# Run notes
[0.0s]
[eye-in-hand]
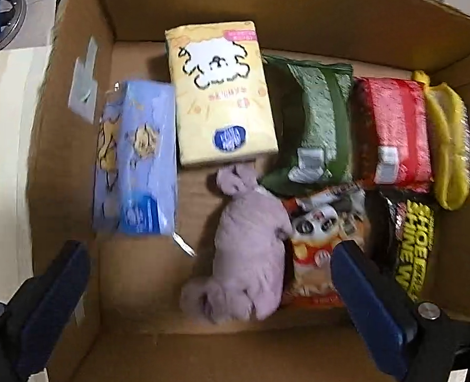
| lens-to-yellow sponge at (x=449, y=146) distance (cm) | 22.7 |
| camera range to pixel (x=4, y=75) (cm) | 25.1 |
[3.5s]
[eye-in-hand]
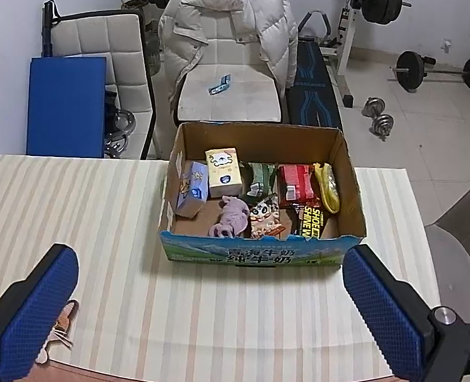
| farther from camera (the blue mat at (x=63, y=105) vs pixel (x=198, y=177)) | blue mat at (x=63, y=105) |
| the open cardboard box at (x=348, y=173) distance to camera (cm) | 59.8 |
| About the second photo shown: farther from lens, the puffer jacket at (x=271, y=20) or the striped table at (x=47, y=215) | puffer jacket |
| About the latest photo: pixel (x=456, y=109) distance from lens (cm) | 200.3 |
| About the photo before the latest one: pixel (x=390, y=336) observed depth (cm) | 7.5 |
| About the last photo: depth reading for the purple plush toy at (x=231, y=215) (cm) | 59.8 |
